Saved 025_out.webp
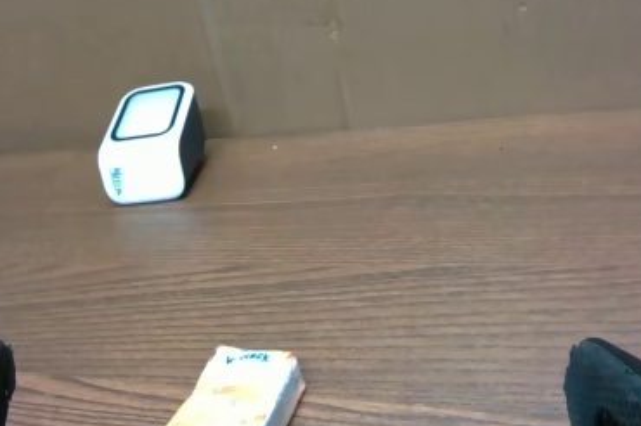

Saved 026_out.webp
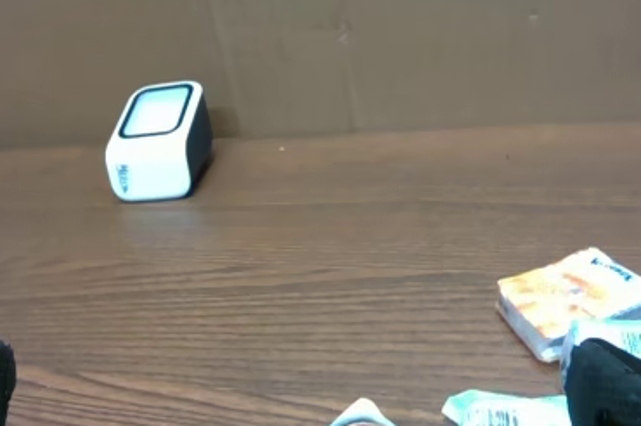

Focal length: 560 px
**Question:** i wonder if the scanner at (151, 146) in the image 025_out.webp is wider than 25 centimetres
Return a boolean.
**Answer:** False

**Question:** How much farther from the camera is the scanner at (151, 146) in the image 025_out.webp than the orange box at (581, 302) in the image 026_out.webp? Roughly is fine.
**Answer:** 24 centimetres

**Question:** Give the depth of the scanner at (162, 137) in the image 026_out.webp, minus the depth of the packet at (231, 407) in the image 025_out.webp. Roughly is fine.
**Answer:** 28 centimetres

